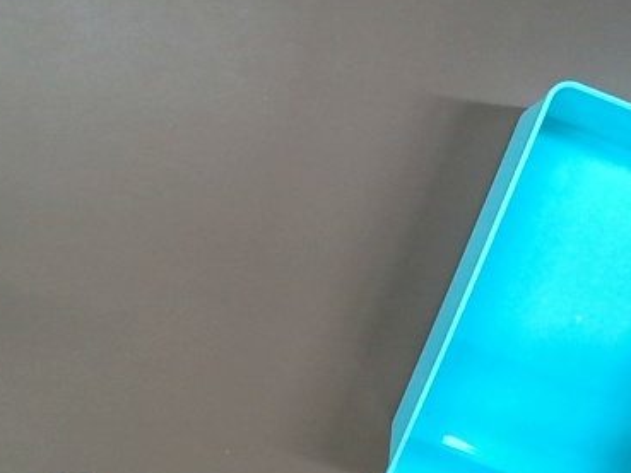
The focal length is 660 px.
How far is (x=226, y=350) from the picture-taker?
58.0 cm

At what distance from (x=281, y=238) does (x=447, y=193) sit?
0.144m

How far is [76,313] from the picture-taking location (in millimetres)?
584

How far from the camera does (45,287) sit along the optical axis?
1.910 feet

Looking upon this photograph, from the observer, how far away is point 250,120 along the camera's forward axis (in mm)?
554

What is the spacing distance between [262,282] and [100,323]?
0.149 m

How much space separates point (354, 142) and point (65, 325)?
0.299 meters

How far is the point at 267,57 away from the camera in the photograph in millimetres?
547

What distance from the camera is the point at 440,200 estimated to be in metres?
0.553

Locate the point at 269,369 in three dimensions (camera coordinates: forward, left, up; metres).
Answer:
(0.580, 0.040, -0.117)

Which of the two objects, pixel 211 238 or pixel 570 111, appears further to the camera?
pixel 211 238

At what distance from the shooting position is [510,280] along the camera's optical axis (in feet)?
1.825

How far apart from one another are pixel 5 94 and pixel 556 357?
0.519 m

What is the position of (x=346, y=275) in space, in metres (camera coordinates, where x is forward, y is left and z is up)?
(0.566, -0.027, -0.034)

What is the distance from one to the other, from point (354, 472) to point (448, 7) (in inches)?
16.00

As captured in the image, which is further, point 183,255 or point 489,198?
point 183,255

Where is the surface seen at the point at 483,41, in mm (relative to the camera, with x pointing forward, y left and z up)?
(536, -136, 158)

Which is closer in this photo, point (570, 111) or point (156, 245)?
point (570, 111)

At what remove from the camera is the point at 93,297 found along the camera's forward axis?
58.1 centimetres

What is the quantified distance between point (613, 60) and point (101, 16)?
16.49 inches

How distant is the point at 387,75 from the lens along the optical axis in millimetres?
544
